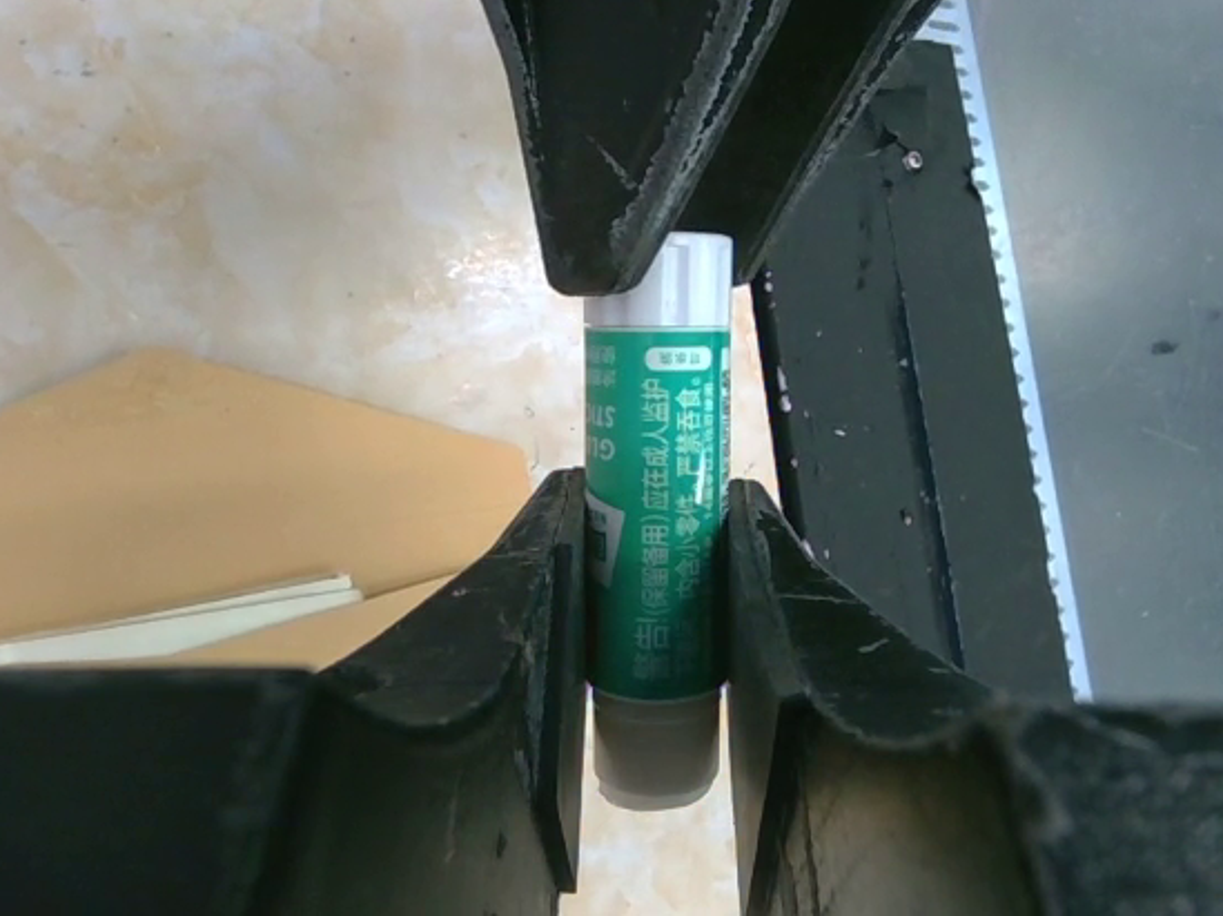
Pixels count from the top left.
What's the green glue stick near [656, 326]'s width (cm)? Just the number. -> 1.7
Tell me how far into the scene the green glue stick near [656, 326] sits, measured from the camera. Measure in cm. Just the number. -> 11.9
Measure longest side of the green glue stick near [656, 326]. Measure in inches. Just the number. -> 2.8
